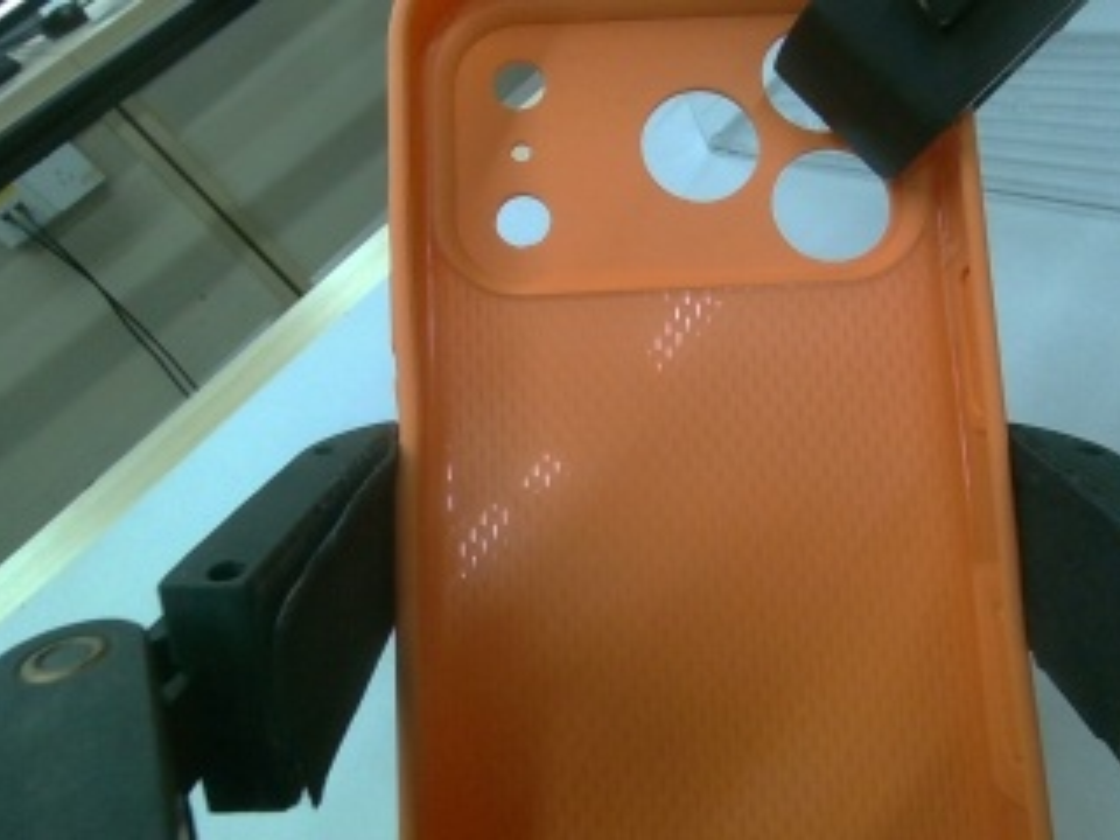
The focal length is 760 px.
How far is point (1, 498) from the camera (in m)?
1.228
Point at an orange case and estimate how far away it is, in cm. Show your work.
Position in the image: (712, 638)
Edges: (402, 425), (1001, 415)
Size in pixels = √((1001 − 402)² + (425 − 415)²) = 599 px
Physical size ≈ 6.8 cm
Depth = focal length × physical size ÷ size in pixels = 760 × 6.8 ÷ 599 = 8.6 cm
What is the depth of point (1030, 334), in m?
0.219
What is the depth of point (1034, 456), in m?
0.081
